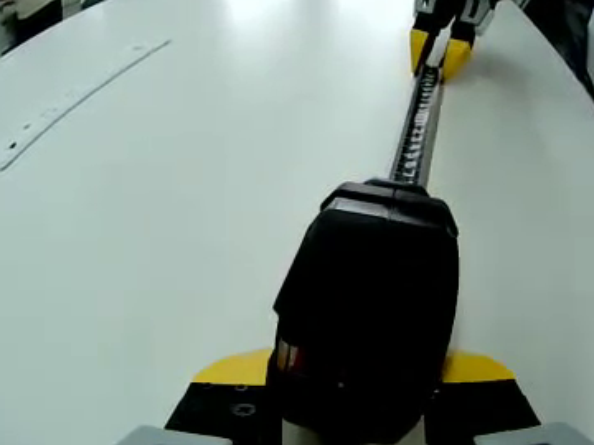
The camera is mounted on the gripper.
Determine the additional camera distance of the spot at column 160, row 383 over the black tape measure case located at column 363, row 307. Report lengths in cm. Answer: approx. 6.2cm
Determine the additional camera distance of the spot at column 309, row 43 over the spot at column 103, row 384. Report lengths in cm. Answer: approx. 24.8cm
Determine the additional camera distance of the spot at column 315, row 14 over the spot at column 583, row 243. Report lengths in cm. Answer: approx. 31.7cm
Determine the additional camera distance of the spot at column 515, row 73 over the spot at column 423, row 150. Report lengths in cm. Answer: approx. 11.1cm
How much distance lies between the spot at column 160, row 383 and the black tape measure case located at column 363, row 307, point to point in cm? Answer: approx. 11.6cm
